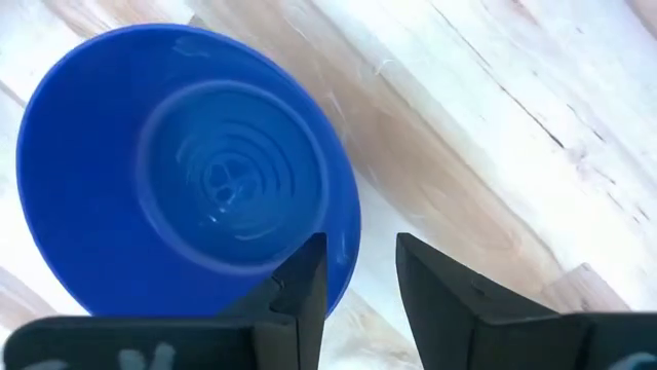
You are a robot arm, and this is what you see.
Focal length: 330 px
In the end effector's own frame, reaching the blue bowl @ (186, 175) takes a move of eight centimetres left, one centimetre up and five centimetres forward.
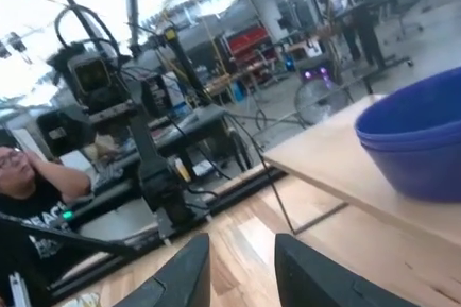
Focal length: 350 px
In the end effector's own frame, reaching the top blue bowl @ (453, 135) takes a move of twelve centimetres right, two centimetres up and nine centimetres forward.
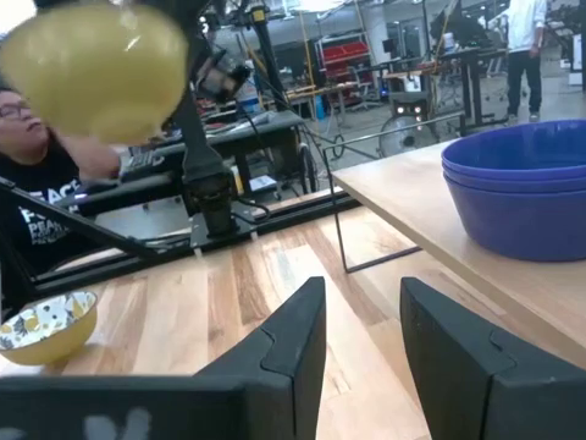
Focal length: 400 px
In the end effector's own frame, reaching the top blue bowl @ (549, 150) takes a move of fifteen centimetres right, one centimetre up and eighteen centimetres forward.
